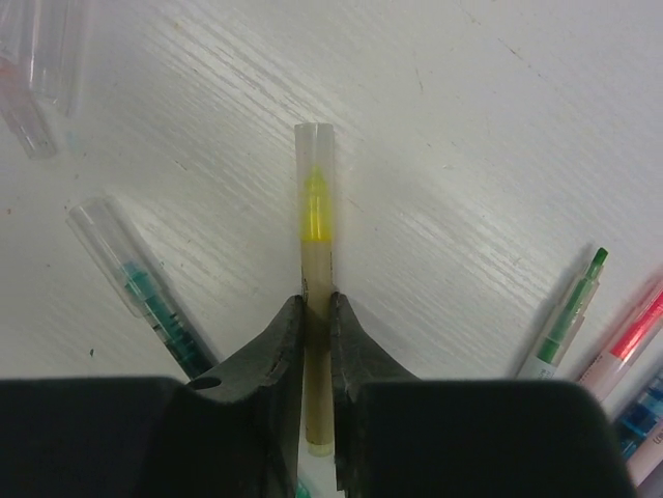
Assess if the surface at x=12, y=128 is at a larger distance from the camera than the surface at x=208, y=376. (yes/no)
yes
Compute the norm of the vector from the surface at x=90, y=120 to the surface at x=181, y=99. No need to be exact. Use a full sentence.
The Euclidean distance from the surface at x=90, y=120 to the surface at x=181, y=99 measures 33 mm.
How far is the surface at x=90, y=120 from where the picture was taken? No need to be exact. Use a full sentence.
The distance between the lens and the surface at x=90, y=120 is 139 mm.
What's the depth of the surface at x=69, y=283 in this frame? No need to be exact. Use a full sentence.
In camera coordinates, the surface at x=69, y=283 has a depth of 148 mm.
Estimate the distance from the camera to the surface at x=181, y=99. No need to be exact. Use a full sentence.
Along the camera's viewing axis, the surface at x=181, y=99 is 139 mm out.
